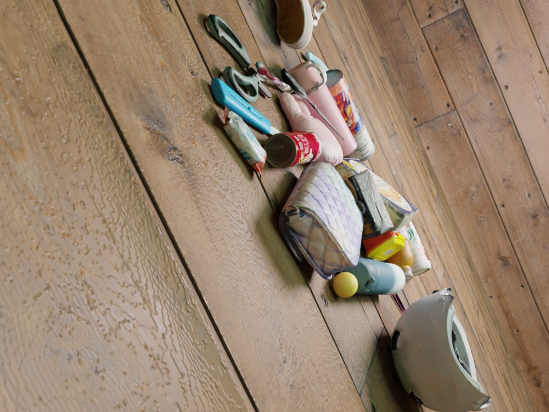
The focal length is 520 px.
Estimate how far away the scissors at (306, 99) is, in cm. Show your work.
Edges: (281, 75), (344, 137)
Actual span across the line of sight ≈ 16.9 cm
Span in pixels = √((344 - 281)² + (137 - 75)²) = 88 px
Depth = focal length · actual span / span in pixels = 520 · 16.9 / 88 = 99.9 cm
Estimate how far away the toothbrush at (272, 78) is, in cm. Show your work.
Edges: (255, 63), (291, 92)
Actual span across the line of sight ≈ 8.1 cm
Span in pixels = √((291 - 255)² + (92 - 63)²) = 46 px
Depth = focal length · actual span / span in pixels = 520 · 8.1 / 46 = 91.6 cm
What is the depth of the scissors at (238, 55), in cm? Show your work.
Edges: (208, 15), (266, 97)
Actual span across the line of sight ≈ 15.7 cm
Span in pixels = √((266 - 208)² + (97 - 15)²) = 100 px
Depth = focal length · actual span / span in pixels = 520 · 15.7 / 100 = 81.6 cm
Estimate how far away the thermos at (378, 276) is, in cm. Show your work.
Edges: (343, 271), (403, 271)
Actual span across the line of sight ≈ 10.9 cm
Span in pixels = 403 - 343 = 60 px
Depth = focal length · actual span / span in pixels = 520 · 10.9 / 60 = 94.5 cm
